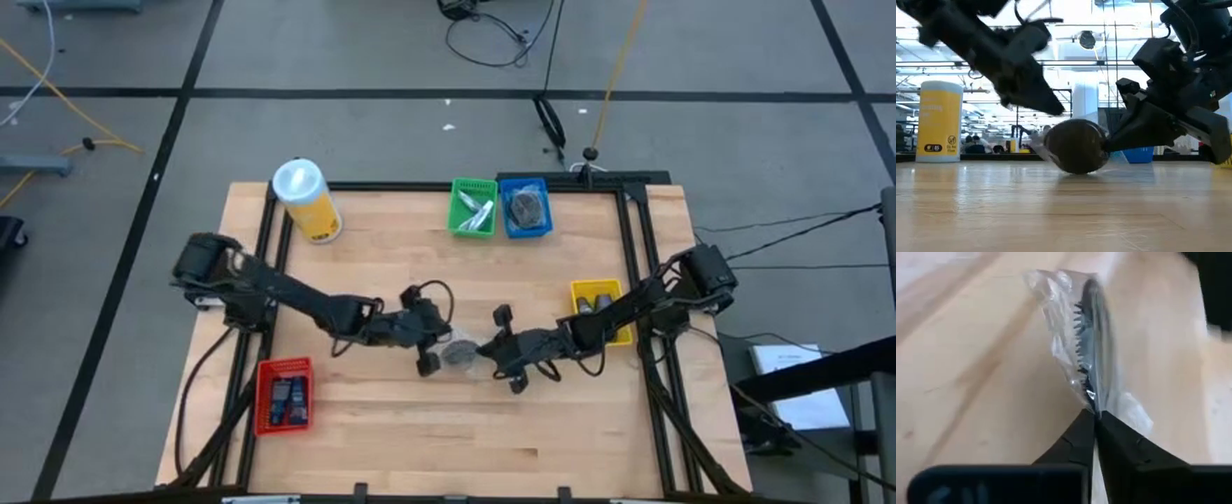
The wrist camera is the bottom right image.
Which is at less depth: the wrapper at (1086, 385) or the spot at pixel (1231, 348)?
wrapper at (1086, 385)
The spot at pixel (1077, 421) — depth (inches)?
3.6
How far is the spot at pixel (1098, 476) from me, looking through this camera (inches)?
5.4
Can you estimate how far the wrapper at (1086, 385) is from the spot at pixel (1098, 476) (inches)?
2.5
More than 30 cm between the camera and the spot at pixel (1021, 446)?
No.
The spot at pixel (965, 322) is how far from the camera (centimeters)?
14.6
